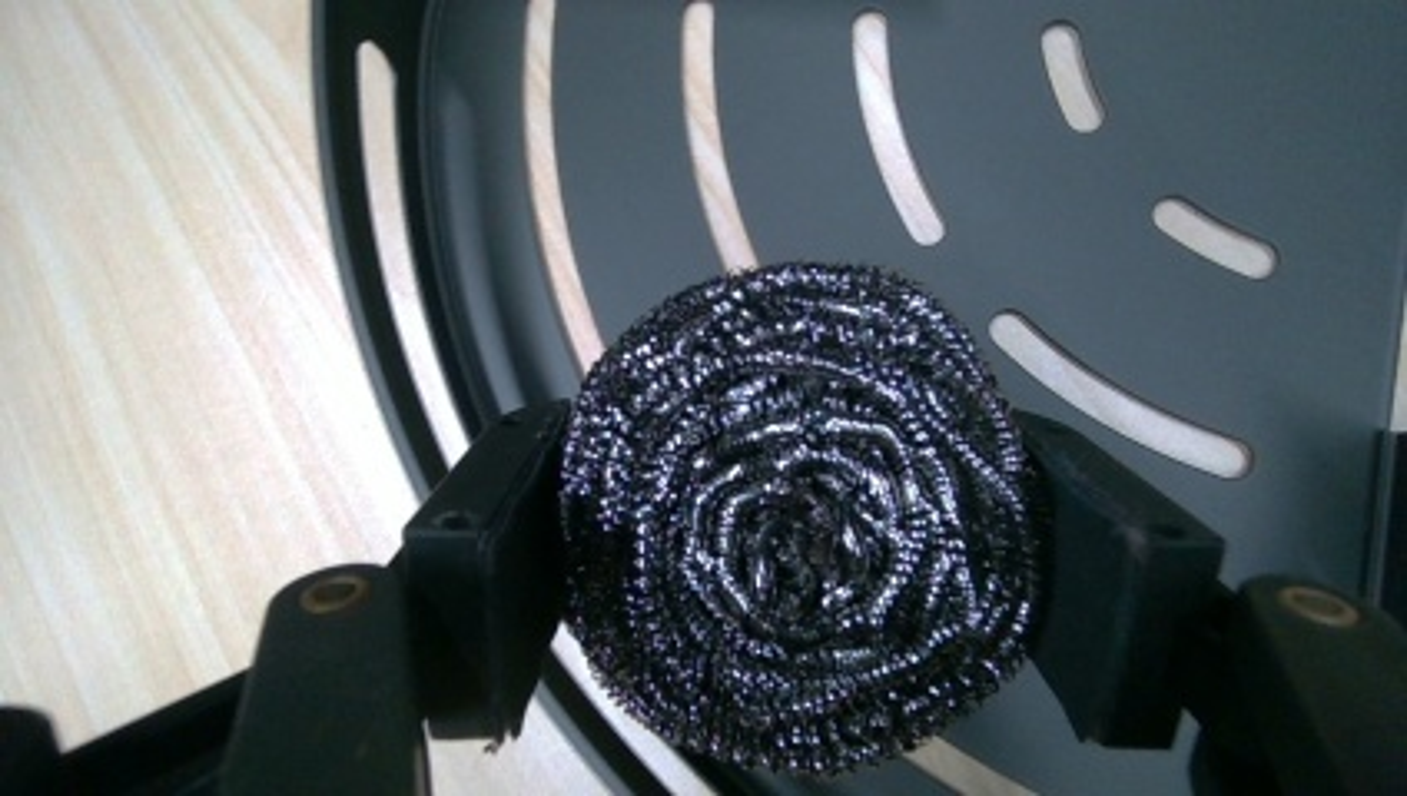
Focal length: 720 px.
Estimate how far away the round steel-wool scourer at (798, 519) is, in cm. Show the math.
Physical span ≈ 4.5 cm
Endpoints: (565, 519), (1033, 519)
Apparent span = 1033 - 565 = 468 px
Distance from the camera = focal length · physical span / apparent span = 720 · 4.5 / 468 = 6.9 cm
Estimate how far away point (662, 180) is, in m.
0.17
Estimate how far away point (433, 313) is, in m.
0.17
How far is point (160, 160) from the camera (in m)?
0.20
